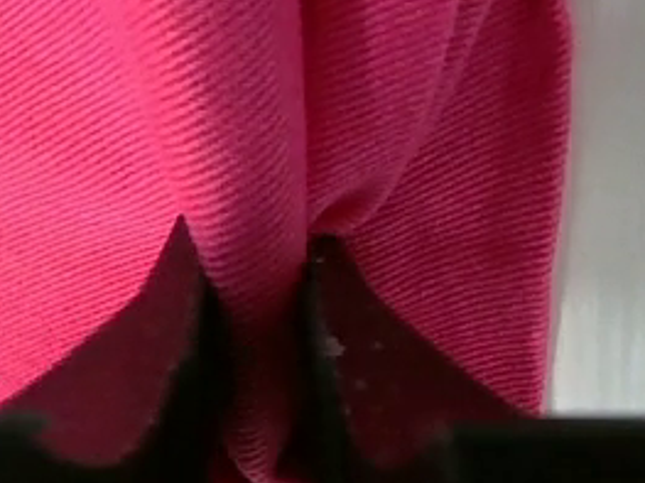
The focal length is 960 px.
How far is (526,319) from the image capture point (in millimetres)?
141

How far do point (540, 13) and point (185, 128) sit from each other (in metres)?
0.050

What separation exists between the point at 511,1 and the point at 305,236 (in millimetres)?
40

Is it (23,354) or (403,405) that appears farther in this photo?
(23,354)

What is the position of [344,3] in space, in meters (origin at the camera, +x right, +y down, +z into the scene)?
(0.003, -0.028, 0.110)

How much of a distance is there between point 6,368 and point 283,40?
100 mm

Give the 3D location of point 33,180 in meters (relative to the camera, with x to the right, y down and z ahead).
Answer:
(-0.047, -0.010, 0.155)

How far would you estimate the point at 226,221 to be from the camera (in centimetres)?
11.3

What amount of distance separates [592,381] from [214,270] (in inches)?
2.65

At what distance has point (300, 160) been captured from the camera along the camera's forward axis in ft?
0.374

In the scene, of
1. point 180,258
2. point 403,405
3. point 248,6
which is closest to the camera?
point 403,405

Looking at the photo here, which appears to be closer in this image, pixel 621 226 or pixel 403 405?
pixel 403 405

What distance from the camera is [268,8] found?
10.4 cm

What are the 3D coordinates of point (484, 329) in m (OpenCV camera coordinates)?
(0.023, 0.012, 0.141)

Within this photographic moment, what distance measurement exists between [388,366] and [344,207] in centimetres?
3.7

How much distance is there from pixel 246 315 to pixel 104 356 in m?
0.026

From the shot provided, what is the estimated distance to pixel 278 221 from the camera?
4.51 inches

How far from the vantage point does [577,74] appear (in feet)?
0.431

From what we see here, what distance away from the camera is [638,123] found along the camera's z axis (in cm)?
13.1

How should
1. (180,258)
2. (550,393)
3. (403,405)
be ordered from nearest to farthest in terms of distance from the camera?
(403,405), (180,258), (550,393)

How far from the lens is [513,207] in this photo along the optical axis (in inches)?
5.29

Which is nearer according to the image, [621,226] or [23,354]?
[621,226]

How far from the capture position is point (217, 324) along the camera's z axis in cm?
11.2
